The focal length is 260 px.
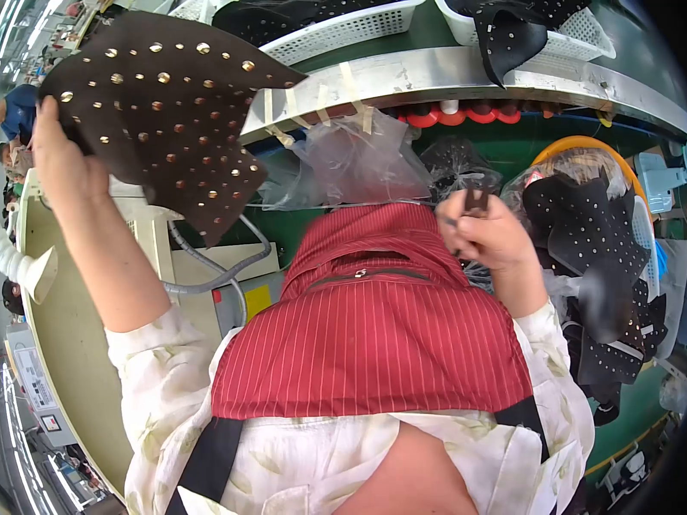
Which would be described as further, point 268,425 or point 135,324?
point 135,324

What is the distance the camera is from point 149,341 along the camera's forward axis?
205mm

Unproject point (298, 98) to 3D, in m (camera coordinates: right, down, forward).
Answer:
(-0.071, -0.275, 0.391)

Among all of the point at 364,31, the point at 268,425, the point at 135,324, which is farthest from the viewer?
the point at 364,31

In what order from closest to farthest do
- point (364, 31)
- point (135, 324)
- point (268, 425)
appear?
point (268, 425) < point (135, 324) < point (364, 31)

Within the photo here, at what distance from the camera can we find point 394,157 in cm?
47.5

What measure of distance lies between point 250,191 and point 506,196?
1.614 ft

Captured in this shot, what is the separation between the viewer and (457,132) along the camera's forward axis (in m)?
0.815

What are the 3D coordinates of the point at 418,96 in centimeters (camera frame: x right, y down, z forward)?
(12.9, -25.7, 35.7)

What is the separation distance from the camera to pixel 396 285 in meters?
0.246

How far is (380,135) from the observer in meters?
0.442

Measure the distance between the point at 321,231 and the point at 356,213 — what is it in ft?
0.318

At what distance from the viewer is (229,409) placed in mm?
160

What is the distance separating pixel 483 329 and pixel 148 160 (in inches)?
13.85

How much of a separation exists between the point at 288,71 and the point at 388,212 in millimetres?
445

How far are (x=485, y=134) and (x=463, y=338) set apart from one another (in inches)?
35.64

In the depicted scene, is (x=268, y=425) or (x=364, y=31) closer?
(x=268, y=425)

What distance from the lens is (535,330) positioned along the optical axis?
0.248 metres

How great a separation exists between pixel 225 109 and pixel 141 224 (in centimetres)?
37.0

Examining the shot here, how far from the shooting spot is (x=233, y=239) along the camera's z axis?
1256 millimetres

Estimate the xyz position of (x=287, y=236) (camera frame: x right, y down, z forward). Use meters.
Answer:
(-0.254, -0.095, 1.187)

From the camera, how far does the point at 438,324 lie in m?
0.202
